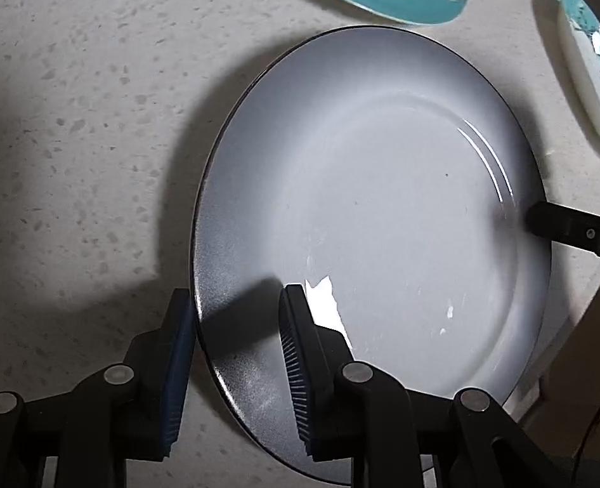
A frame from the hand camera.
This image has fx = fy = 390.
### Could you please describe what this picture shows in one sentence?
A black robotic gripper is positioned at the edge of a round grey plate on a light speckled surface, with parts of teal items visible at the top.

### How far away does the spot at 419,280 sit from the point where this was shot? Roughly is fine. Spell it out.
Sixteen centimetres

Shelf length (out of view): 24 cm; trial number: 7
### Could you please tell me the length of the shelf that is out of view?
The shelf is 24 cm long.

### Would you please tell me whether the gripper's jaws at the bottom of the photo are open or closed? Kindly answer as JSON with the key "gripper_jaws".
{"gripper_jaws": "open"}

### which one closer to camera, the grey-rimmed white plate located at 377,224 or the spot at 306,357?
The spot at 306,357

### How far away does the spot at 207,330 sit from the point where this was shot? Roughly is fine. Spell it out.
Eleven centimetres

